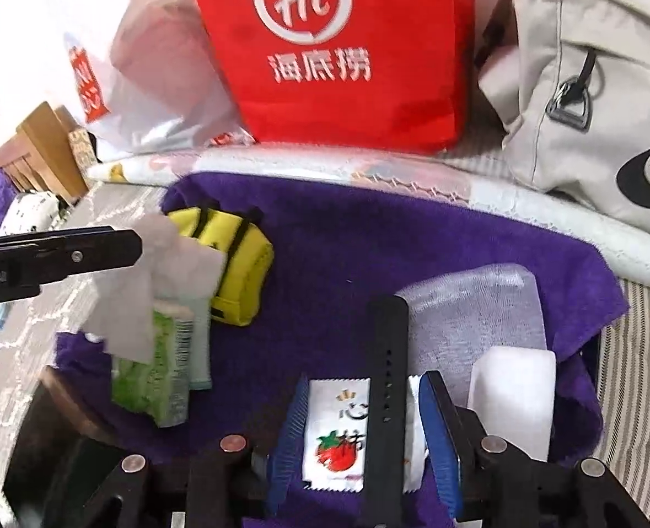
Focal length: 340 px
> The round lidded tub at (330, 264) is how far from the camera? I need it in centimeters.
Can't see any round lidded tub.
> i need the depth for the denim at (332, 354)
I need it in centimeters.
Can't see any denim.
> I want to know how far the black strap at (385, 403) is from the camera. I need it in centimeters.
16.5 centimetres.
